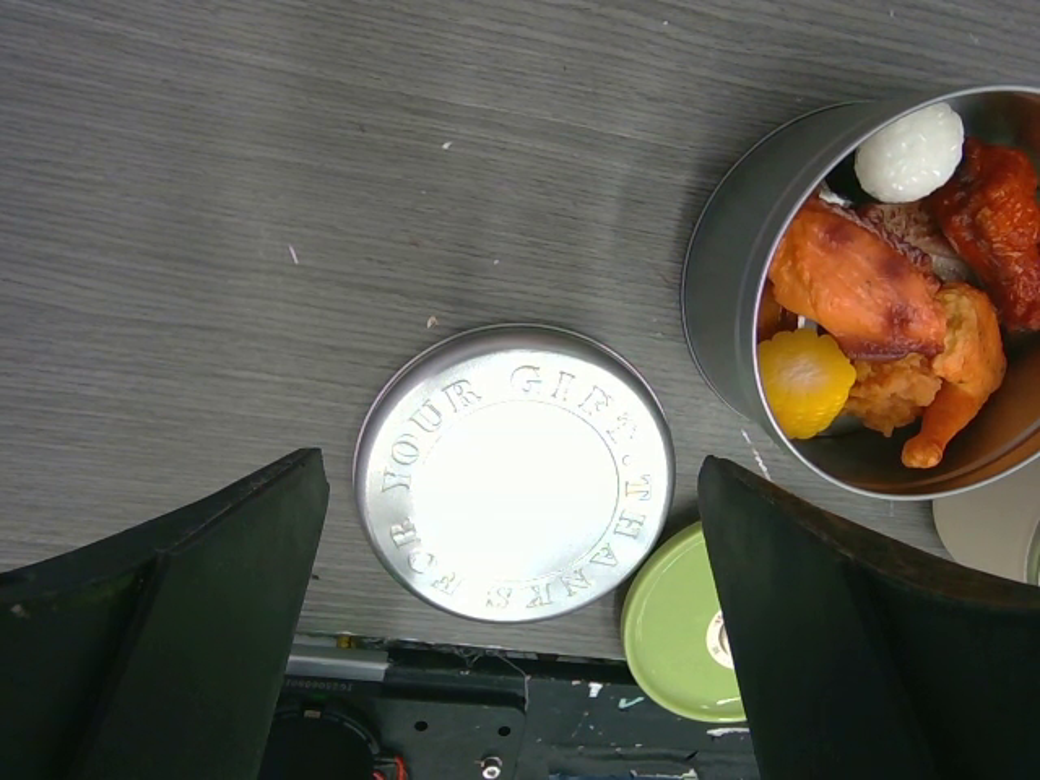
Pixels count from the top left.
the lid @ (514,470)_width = 12.9 centimetres
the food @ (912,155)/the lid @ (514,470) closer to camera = the food
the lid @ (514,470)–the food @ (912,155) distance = 17.4 centimetres
